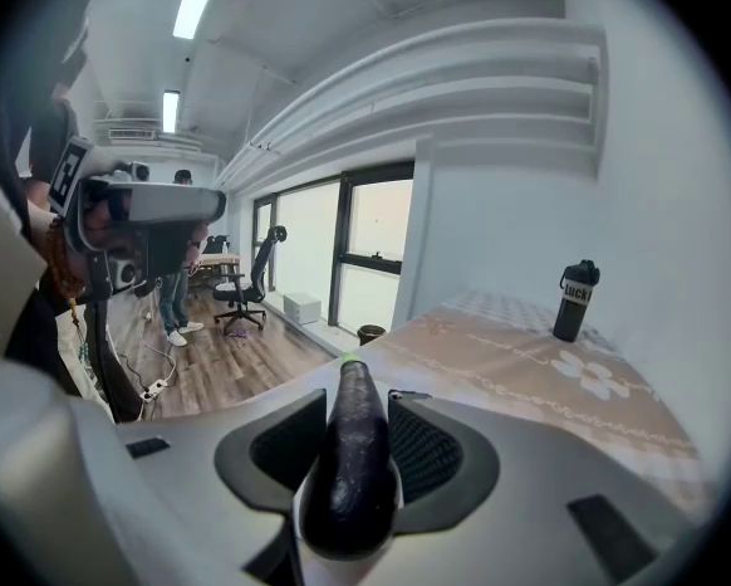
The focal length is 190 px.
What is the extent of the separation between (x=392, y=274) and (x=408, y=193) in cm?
70.7

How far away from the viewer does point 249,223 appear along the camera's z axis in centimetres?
341.5

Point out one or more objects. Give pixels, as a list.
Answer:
- eggplant [353, 470]

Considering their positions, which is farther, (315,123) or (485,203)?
(315,123)

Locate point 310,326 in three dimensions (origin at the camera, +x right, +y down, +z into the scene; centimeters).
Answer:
(-64.1, 39.1, 215.3)

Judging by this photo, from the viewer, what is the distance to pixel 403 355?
11.24 inches

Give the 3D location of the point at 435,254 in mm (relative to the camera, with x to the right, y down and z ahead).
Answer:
(430, -237, 1129)

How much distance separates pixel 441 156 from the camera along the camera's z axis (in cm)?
99.0

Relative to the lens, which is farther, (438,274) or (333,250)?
(333,250)

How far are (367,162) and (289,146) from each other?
864mm

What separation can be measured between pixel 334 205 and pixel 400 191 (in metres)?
0.809

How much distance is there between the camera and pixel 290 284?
2.777 m

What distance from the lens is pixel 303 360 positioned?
5.265ft

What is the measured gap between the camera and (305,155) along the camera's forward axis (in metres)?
1.749

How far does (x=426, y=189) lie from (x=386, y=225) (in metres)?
0.593

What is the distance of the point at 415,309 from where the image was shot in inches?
49.74

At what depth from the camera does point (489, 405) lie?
183 mm

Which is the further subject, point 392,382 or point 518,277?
point 518,277
